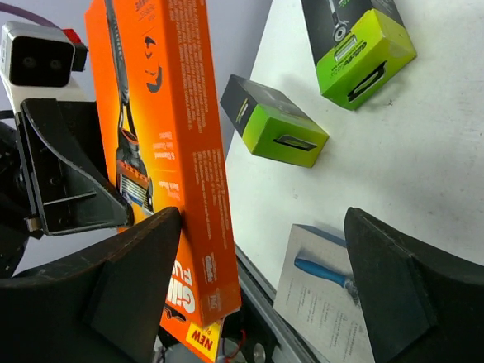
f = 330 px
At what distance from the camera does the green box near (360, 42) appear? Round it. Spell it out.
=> Thirty-five centimetres
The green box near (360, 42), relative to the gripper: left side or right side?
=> Right
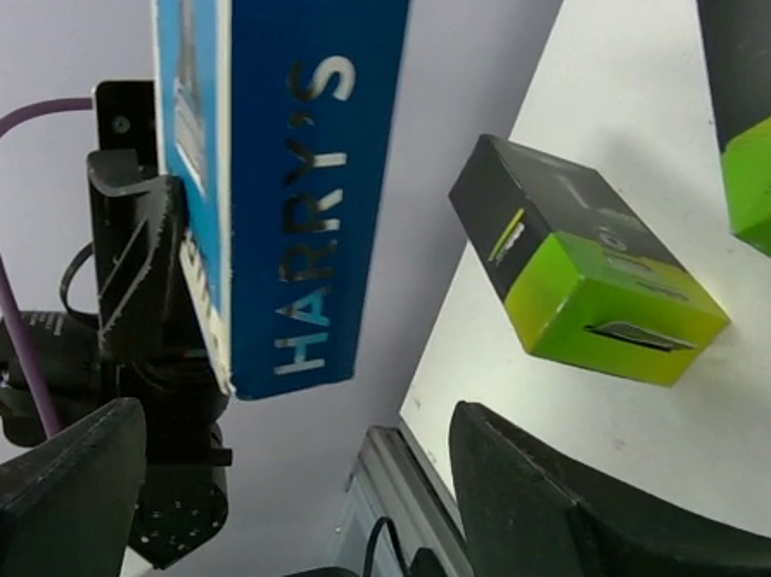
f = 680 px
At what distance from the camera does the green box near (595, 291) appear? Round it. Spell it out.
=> Thirty-five centimetres
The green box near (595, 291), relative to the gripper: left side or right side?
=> Right
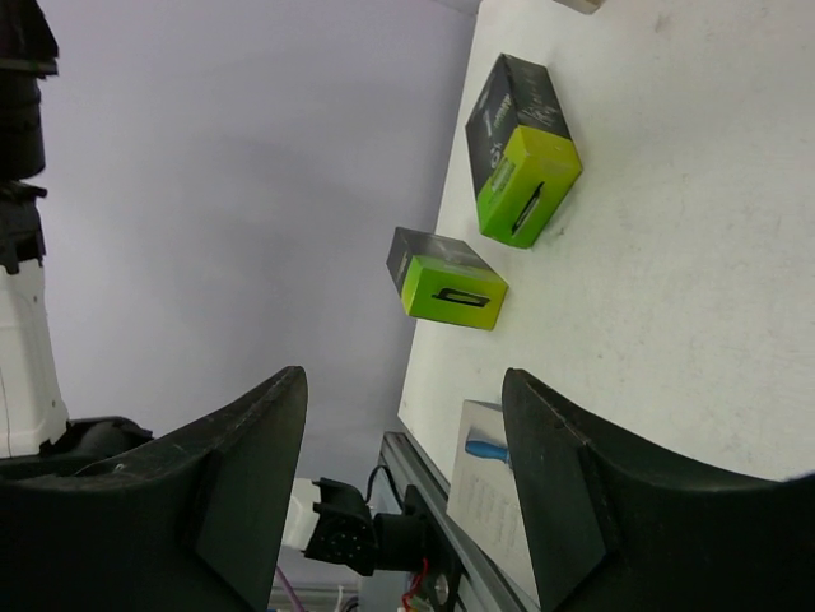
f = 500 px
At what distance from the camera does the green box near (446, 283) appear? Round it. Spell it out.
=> Fifty-two centimetres
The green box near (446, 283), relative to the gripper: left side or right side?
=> Right
